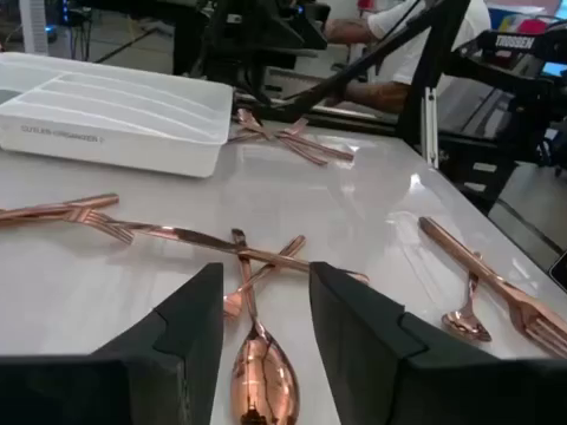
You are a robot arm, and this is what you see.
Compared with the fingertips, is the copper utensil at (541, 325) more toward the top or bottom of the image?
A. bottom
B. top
A
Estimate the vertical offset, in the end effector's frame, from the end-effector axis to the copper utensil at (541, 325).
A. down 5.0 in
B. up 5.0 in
A
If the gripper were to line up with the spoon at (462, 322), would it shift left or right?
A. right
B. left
A
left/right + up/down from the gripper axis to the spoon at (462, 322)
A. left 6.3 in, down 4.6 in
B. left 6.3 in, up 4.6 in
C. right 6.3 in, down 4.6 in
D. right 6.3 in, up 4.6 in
C
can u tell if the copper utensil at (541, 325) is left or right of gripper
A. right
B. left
A
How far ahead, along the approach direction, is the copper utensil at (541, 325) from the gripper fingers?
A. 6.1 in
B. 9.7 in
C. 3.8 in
A
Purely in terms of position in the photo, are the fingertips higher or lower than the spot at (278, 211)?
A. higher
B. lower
B
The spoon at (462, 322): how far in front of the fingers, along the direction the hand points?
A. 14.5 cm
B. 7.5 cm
A
